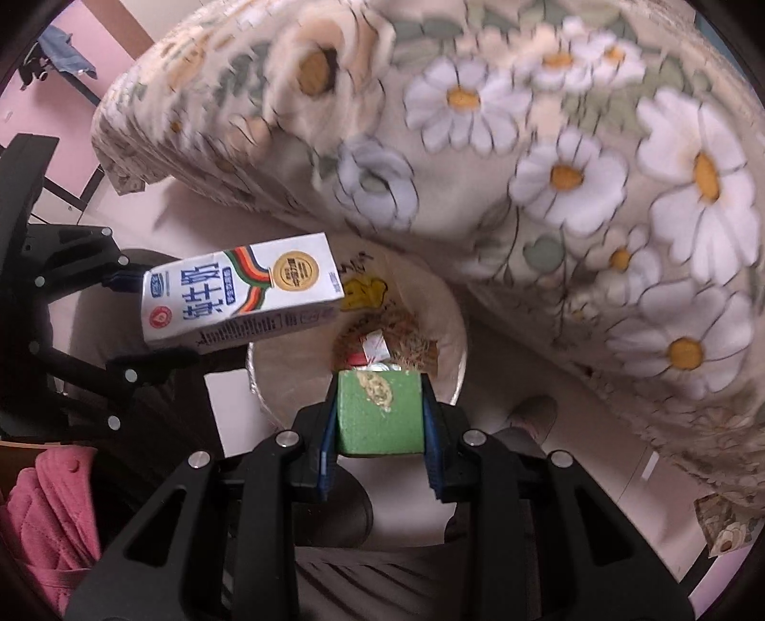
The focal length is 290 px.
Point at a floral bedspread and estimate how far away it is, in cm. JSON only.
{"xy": [574, 167], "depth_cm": 7.6}
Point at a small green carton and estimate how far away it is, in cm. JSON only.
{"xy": [380, 413], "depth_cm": 9.4}
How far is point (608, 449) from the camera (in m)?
0.430
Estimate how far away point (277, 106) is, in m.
0.126
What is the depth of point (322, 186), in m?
0.156
